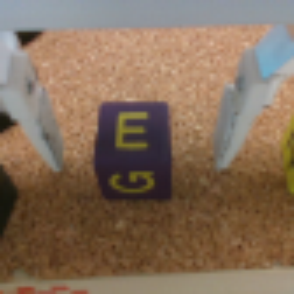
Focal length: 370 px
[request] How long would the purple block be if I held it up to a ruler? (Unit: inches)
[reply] 1.8
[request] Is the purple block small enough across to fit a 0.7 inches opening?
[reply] No
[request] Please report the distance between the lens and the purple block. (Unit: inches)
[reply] 6.4
